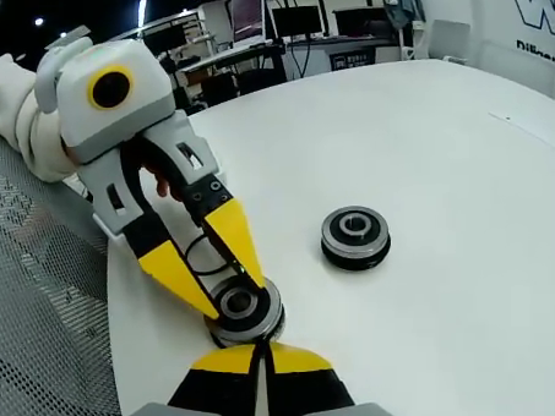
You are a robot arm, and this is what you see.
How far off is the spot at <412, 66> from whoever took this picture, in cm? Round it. 65 cm
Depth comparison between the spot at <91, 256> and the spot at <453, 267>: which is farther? The spot at <91, 256>
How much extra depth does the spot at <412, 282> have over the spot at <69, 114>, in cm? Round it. 3 cm
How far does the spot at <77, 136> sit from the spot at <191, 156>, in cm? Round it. 7 cm
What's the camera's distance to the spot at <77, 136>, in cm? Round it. 11 cm
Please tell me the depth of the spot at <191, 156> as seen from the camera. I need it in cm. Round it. 15 cm
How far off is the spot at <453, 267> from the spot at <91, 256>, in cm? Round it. 31 cm
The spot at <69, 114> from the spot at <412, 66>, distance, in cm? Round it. 86 cm
